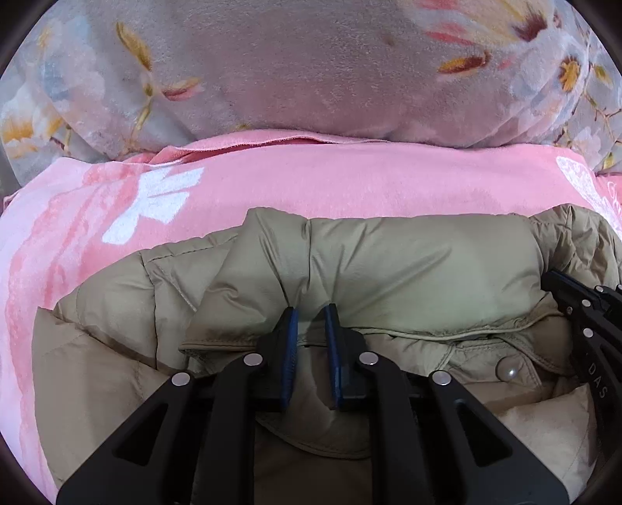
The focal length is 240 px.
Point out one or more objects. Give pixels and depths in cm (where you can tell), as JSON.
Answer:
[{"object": "tan puffer jacket", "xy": [408, 272], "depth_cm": 10.1}, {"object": "snap button", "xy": [507, 370]}, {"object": "pink blanket", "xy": [350, 182], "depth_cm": 17.6}, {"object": "grey floral plush blanket", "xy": [311, 70], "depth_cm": 15.8}]

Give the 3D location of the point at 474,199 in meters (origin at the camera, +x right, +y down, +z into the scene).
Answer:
(0.129, -0.041, 0.153)

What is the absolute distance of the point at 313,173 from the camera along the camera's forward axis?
0.187 metres

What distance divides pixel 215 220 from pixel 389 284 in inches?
4.95

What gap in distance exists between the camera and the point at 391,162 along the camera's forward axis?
0.192 m

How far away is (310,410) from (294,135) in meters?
0.237

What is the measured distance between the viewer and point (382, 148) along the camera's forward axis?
0.708 ft

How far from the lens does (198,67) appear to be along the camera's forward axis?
14.7cm

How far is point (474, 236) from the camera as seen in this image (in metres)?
0.100

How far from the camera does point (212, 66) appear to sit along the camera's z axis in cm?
14.8

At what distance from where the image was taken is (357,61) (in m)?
0.145

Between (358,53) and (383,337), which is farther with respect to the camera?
(358,53)

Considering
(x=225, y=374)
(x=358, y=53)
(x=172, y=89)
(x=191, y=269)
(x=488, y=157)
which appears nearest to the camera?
(x=225, y=374)

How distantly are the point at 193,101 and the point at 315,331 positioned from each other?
0.235 m

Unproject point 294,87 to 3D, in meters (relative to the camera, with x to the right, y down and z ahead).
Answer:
(-0.015, -0.146, 0.176)

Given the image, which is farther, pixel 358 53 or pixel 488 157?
pixel 488 157

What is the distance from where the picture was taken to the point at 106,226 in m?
0.167

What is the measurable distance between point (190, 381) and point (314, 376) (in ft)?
0.161
